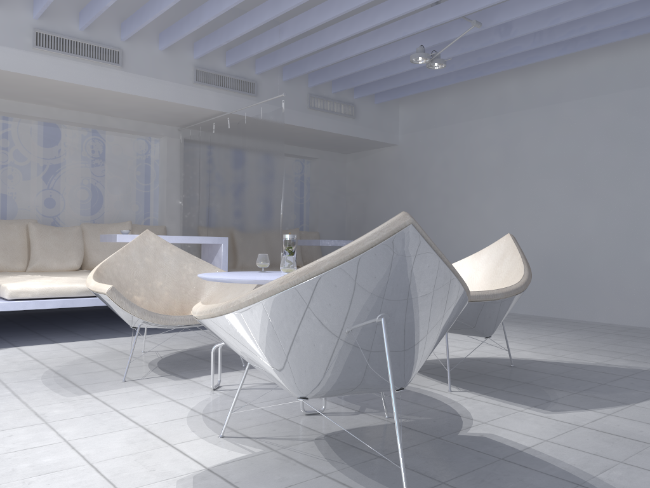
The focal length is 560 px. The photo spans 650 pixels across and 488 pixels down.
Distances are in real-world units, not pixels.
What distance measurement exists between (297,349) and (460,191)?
528 centimetres

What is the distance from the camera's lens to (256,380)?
2776 millimetres

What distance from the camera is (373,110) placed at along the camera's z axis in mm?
6961

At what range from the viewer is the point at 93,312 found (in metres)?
5.50

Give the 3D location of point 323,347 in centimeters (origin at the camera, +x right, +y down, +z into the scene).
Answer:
(0, 29, 158)

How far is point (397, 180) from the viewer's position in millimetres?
7265

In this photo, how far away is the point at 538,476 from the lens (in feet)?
5.40

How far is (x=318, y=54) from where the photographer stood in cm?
561

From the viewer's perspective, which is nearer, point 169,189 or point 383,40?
point 383,40

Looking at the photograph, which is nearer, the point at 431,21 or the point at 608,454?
the point at 608,454

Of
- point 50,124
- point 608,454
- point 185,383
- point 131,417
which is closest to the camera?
point 608,454

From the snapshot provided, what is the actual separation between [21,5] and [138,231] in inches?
92.7

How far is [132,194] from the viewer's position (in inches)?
245

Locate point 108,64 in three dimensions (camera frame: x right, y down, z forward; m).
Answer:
(-1.86, -1.55, 4.86)

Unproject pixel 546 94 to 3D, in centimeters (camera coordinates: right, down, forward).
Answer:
(225, -152, 572)

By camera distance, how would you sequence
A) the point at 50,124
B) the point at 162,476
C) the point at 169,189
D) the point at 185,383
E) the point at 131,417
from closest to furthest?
the point at 162,476, the point at 131,417, the point at 185,383, the point at 50,124, the point at 169,189

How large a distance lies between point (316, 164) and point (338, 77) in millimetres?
1963

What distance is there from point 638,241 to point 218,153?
4.03 m

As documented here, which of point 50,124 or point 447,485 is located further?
point 50,124

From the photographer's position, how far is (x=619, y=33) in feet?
15.6

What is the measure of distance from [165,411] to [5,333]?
2.52 m

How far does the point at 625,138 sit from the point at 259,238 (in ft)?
11.3

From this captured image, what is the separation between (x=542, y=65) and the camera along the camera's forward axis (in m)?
5.76
